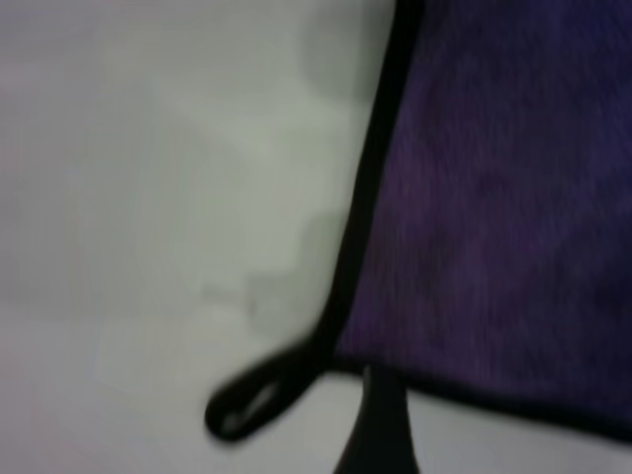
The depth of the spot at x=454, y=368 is 20.4 cm.
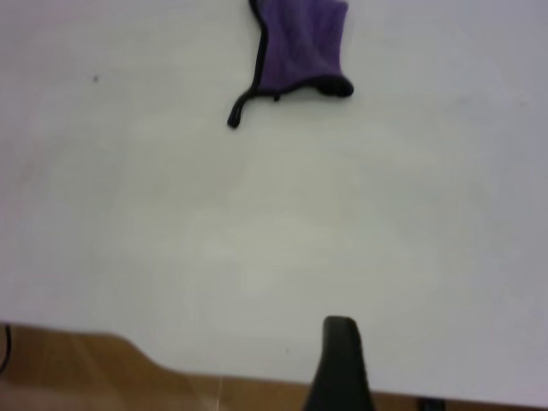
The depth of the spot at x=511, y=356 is 44.6 cm.
